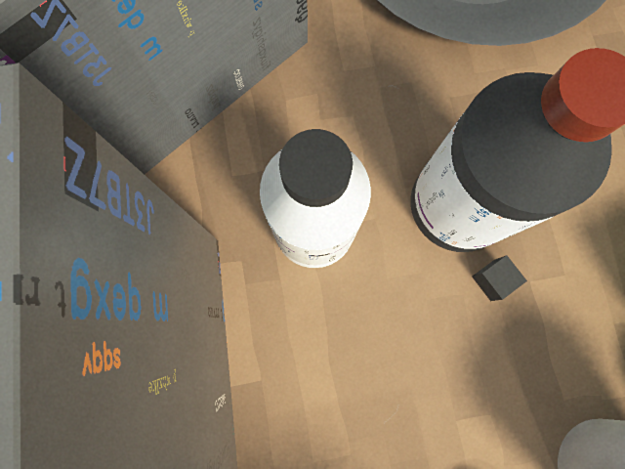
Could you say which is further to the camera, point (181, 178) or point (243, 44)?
point (181, 178)

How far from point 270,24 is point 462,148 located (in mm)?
153

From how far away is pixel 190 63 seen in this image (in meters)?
0.260

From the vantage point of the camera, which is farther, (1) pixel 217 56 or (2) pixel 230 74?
(2) pixel 230 74

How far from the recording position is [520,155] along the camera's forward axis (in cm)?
18.8

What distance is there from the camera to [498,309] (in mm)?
303

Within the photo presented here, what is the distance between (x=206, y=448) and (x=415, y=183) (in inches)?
7.99

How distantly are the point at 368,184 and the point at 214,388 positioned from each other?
135 millimetres

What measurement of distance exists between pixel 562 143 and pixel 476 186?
41 mm

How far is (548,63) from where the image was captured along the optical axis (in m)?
0.336

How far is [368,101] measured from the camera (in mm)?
331

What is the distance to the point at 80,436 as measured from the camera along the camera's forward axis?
0.106 metres

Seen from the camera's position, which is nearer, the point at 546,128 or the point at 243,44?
the point at 546,128

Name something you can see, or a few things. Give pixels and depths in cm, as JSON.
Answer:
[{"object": "bottle", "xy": [522, 152], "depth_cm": 18.7}]

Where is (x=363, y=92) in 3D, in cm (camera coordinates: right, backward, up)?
(3.7, -33.2, 10.2)

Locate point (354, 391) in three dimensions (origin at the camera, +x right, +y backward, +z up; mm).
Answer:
(26, -293, -99)

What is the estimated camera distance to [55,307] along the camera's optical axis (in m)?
0.102

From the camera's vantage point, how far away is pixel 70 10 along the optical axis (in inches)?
7.12
